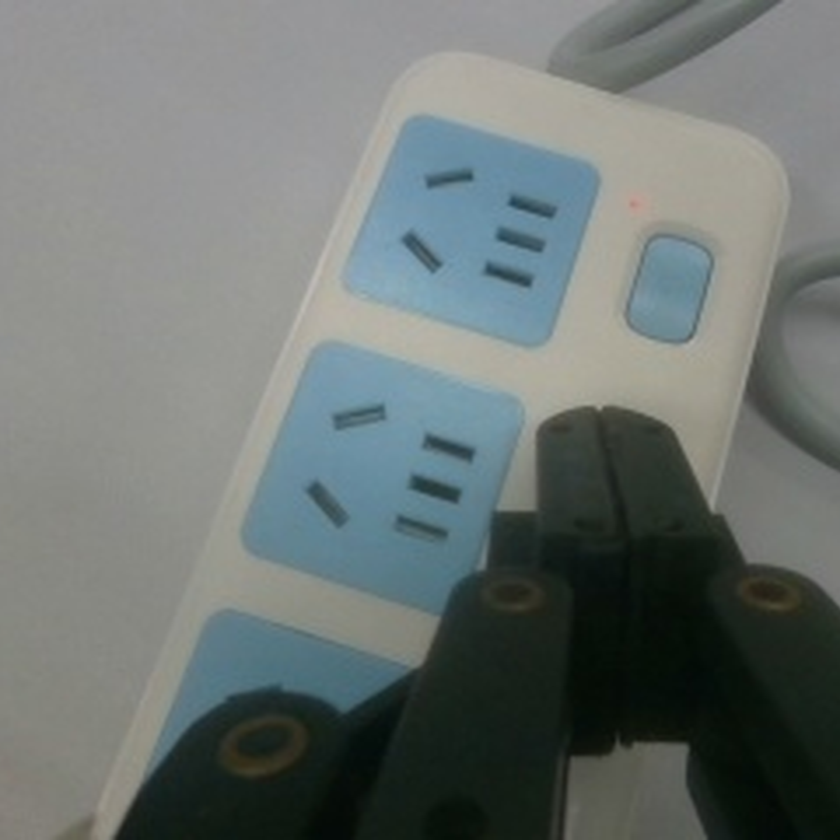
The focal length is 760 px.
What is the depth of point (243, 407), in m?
0.144
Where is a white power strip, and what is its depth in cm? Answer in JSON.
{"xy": [491, 351], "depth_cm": 11.8}
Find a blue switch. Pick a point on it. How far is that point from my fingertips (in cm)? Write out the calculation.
Where the fingertips would meet: at (591, 464), depth ≈ 11.2 cm
Blue switch: at (670, 285), depth ≈ 12.2 cm
Ahead = object depth - fingertip depth = 12.2 - 11.2 = 1.0 cm
Right of the fingertips ≈ 1.4 cm
Down from the fingertips ≈ -2.8 cm
Straight-line distance = √(ahead² + right² + down²) = √(1.0² + 1.4² + (-2.8)²) = 3.3 cm
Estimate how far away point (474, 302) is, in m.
0.120
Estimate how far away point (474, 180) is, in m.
0.125
